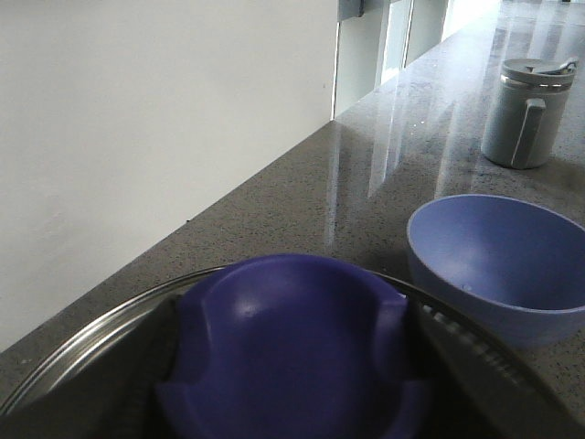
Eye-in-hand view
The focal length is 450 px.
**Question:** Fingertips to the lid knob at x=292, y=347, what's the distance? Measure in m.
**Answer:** I estimate 0.010 meters.

